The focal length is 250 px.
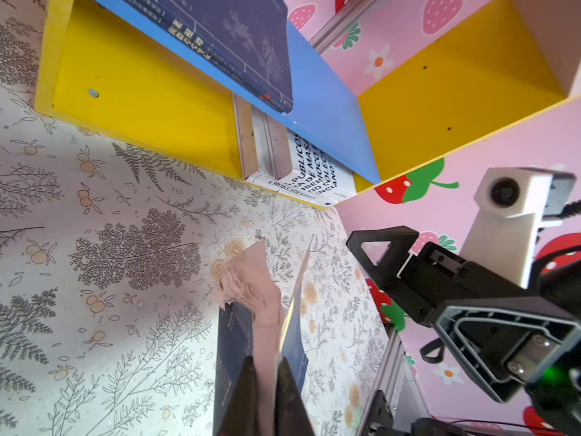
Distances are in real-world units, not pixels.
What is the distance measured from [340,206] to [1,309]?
2.196 feet

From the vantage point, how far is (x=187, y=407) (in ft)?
0.784

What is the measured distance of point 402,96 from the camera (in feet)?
1.694

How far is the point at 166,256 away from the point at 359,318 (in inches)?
18.25

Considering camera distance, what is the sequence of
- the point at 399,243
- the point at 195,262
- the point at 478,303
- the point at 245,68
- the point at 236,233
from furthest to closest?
the point at 236,233 → the point at 195,262 → the point at 399,243 → the point at 245,68 → the point at 478,303

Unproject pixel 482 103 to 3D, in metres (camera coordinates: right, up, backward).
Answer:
(0.302, 0.169, -0.434)

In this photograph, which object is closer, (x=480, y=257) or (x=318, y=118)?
(x=480, y=257)

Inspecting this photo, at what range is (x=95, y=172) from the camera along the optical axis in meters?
0.240

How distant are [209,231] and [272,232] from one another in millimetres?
131

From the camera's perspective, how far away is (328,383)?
422 millimetres

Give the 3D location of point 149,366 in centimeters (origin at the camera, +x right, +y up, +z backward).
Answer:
(-14.0, -13.8, -22.3)

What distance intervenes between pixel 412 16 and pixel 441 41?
0.126m

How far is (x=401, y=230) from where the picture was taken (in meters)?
0.257

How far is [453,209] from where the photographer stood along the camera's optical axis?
58.8cm

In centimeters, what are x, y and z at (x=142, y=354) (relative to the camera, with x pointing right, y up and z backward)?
(-14.6, -12.6, -22.2)

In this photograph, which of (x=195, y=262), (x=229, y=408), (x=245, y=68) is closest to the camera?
(x=229, y=408)

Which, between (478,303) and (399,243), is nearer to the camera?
(478,303)

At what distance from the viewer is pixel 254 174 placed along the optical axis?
38.3cm

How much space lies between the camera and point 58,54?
178 millimetres

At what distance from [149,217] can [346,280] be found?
0.450m

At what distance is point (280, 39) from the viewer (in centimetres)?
28.1

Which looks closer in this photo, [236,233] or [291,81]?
[291,81]

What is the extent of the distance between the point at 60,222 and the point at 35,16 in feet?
0.706
